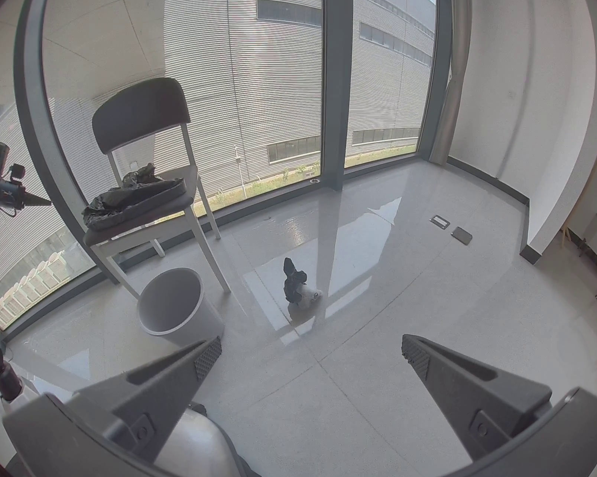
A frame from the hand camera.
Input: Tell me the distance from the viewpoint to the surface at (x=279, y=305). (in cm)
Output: Its depth is about 72 centimeters.
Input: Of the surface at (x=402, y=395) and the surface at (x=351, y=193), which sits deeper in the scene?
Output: Farther: the surface at (x=351, y=193)
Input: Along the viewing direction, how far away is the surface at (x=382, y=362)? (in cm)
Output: Around 53 centimeters.
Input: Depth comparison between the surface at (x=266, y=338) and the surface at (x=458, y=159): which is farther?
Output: The surface at (x=458, y=159) is further away.
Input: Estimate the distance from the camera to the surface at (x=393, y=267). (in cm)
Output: Approximately 82 centimeters.
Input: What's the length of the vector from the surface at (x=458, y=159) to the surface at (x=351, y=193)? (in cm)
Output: They're about 173 centimeters apart.
